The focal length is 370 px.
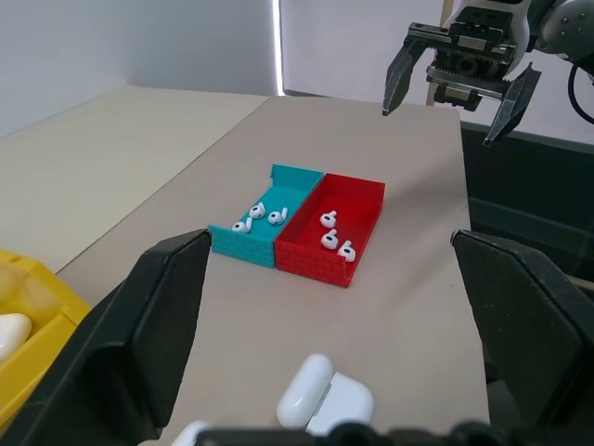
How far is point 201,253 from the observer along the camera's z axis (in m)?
0.093

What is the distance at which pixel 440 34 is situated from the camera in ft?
0.869

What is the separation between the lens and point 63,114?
2.450ft

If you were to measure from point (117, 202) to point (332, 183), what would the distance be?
270mm

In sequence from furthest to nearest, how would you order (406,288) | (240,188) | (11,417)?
(240,188), (406,288), (11,417)

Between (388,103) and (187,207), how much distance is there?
264 millimetres

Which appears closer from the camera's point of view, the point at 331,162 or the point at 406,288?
the point at 406,288

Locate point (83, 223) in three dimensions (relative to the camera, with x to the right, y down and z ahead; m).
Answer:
(-0.245, -0.002, 0.414)

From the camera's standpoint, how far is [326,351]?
0.264 m

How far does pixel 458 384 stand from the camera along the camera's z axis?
0.787 feet

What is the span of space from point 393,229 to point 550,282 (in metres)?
0.322

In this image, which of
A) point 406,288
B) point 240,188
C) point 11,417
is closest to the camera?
point 11,417

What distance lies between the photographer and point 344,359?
25.9cm

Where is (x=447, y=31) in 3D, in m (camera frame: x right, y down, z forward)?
(0.112, -0.144, 0.266)

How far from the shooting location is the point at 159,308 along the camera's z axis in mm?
67

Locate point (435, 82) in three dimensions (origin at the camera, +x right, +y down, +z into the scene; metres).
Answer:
(0.108, -0.112, 0.282)

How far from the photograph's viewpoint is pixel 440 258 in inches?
13.55

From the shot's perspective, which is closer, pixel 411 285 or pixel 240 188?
pixel 411 285

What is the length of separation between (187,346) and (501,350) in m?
0.070

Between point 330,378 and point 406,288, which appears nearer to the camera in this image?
point 330,378

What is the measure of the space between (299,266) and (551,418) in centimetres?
26.2

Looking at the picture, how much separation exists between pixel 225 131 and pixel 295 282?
0.403 m

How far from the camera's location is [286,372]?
252mm
